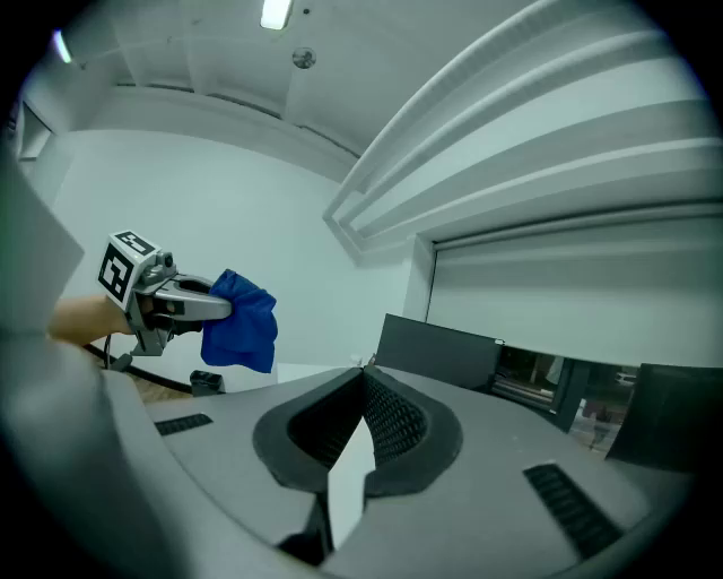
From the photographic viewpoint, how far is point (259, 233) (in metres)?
1.383

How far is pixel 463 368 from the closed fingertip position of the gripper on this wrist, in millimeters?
568

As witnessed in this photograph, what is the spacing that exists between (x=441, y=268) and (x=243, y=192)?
185.5cm

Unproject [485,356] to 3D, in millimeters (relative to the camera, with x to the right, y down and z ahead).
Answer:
(381, 227, 444)

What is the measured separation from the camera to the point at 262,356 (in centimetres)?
21.7

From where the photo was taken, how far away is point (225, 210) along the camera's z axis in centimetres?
123.2

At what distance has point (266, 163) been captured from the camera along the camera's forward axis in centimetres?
141.4

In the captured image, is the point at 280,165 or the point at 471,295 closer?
the point at 471,295

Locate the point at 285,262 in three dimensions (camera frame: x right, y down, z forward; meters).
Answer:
(-0.718, -0.197, 1.492)

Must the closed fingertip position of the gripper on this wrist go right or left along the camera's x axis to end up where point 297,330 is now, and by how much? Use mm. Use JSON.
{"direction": "left", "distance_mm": 605}

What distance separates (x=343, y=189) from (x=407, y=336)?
1096 millimetres

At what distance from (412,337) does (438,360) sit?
0.173 metres

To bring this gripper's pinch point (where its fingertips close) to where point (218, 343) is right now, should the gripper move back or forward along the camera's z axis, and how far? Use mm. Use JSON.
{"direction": "forward", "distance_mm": 78}

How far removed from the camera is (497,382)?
0.721m

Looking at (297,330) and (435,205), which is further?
(297,330)

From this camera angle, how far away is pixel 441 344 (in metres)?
0.604

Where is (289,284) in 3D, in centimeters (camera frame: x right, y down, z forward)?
(-67.5, 0.1, 150.3)

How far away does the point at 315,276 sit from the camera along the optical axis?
1637 millimetres

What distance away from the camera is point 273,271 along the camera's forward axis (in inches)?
56.58

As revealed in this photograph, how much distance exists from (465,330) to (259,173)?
2.194 m

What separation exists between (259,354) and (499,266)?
108.8 cm

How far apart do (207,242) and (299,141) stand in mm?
1523

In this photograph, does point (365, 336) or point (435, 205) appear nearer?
point (435, 205)

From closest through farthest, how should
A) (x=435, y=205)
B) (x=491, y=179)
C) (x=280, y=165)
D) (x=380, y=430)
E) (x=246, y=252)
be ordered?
(x=380, y=430), (x=491, y=179), (x=435, y=205), (x=246, y=252), (x=280, y=165)

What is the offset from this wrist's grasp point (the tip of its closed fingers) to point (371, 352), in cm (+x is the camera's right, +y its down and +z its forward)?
(7.2, 50.0, 122.7)

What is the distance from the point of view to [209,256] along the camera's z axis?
117.1 centimetres

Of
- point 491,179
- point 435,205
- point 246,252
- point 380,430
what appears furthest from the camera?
point 246,252
